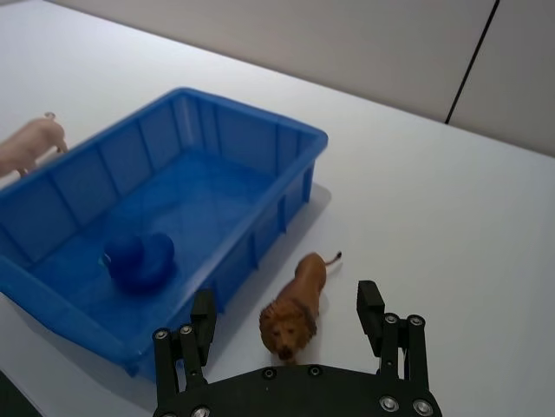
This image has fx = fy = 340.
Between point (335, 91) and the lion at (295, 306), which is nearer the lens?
Closer: the lion at (295, 306)
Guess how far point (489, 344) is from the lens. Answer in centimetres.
That's 25.0 cm.
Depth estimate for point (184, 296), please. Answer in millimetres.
Roughly 195 mm.
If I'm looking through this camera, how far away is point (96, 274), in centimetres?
About 28.1 cm from the camera.
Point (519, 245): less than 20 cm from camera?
No.
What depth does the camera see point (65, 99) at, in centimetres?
About 49.5 cm.
